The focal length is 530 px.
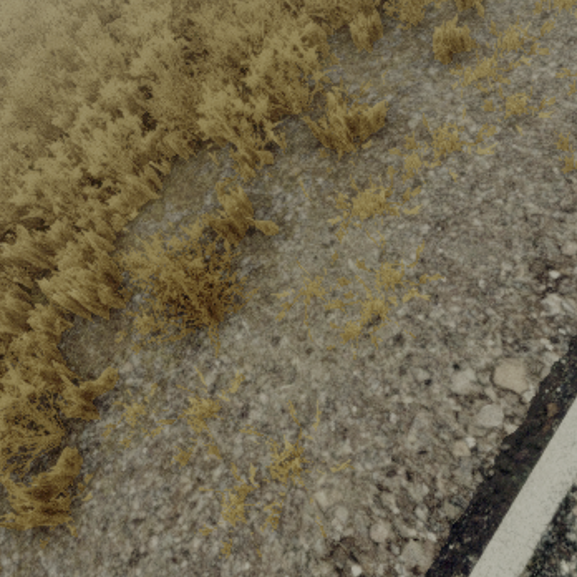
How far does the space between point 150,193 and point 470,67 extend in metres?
3.04

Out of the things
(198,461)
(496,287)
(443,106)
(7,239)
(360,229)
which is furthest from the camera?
(7,239)

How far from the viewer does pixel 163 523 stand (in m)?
3.41

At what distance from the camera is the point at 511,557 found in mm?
2562

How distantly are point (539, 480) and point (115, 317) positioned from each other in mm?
3134

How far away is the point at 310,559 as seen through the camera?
9.89 ft

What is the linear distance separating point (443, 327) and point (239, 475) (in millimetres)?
1516

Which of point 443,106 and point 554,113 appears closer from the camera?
point 554,113

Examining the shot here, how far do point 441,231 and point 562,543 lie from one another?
1890 millimetres

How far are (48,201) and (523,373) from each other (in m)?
4.27

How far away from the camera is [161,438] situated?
3.67m

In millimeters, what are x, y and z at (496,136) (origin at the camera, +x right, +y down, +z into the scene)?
(1565, -1150, 3790)

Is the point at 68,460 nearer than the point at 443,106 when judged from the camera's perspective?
Yes

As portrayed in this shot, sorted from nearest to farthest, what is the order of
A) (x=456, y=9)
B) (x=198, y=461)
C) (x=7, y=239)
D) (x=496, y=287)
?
(x=496, y=287), (x=198, y=461), (x=456, y=9), (x=7, y=239)

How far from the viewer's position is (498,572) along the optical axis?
2560 millimetres

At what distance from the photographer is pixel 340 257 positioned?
150 inches

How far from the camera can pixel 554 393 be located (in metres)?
2.84

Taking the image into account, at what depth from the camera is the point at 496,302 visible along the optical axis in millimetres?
3252

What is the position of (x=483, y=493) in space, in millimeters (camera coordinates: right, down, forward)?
(987, 1003, 2796)

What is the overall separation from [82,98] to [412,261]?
4.32m

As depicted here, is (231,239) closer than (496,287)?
No

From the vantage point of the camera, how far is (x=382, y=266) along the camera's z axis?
3.51 m

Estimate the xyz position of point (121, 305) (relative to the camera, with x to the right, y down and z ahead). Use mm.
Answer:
(-1285, 101, 4246)
